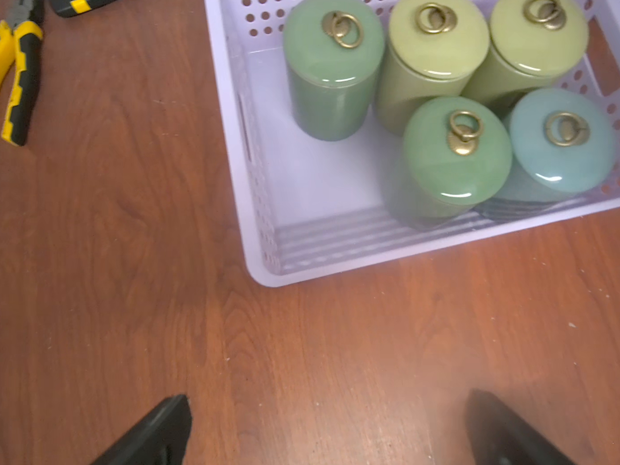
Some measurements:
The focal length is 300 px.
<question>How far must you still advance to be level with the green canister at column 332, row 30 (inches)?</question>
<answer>around 7.8 in</answer>
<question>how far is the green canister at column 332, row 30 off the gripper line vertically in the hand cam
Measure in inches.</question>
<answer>up: 4.5 in</answer>
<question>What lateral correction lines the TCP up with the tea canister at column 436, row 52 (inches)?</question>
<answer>right: 3.2 in</answer>
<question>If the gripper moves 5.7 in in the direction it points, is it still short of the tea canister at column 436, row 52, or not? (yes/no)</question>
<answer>yes</answer>
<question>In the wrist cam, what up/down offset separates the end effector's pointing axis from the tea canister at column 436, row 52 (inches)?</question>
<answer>up: 3.9 in</answer>
